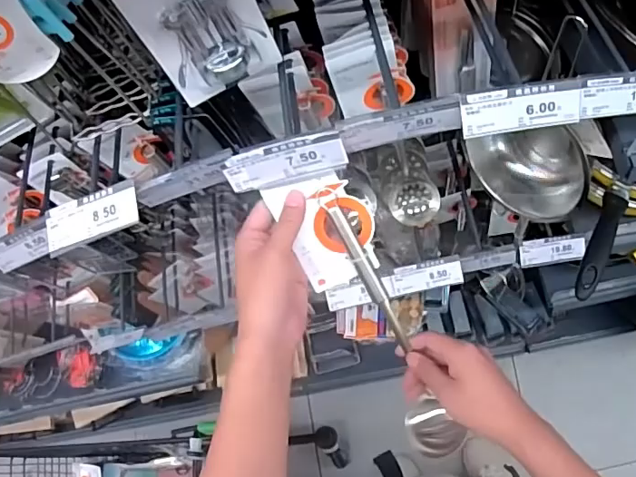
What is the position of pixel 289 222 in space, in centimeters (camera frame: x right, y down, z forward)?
(-2.5, -1.5, 49.6)

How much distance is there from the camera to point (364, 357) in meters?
1.434

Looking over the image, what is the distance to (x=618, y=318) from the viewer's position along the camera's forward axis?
1286mm

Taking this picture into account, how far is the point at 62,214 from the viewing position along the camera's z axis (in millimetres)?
477

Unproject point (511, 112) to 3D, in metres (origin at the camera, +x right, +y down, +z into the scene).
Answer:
(0.152, -0.107, 0.429)

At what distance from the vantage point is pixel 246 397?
0.450 meters

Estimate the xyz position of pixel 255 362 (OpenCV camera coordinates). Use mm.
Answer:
(-53, 102, 460)

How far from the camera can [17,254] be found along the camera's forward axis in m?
0.510

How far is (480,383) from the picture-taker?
46.4 cm

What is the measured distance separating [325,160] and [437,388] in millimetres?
233

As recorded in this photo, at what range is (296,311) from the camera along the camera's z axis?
1.614 ft

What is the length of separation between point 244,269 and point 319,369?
1024 mm

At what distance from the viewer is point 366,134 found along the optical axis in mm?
454

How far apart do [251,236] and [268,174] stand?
0.061 meters

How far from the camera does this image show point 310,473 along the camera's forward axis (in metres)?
1.504

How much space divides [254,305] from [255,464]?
0.133 meters
